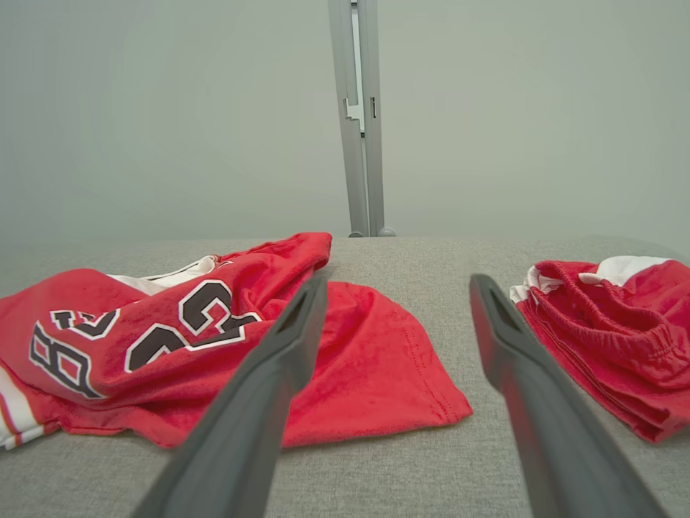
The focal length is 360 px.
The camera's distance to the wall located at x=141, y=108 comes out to 71.0 centimetres.
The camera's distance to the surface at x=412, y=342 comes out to 26.1 centimetres.
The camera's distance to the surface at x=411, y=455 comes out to 19.8 centimetres.
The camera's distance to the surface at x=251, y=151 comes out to 71.7 centimetres.
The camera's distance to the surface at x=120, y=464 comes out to 21.5 centimetres.
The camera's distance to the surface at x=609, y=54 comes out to 53.4 centimetres.
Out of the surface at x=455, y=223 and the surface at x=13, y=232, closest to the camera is the surface at x=455, y=223.
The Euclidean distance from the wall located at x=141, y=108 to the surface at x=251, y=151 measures 21.9 centimetres.
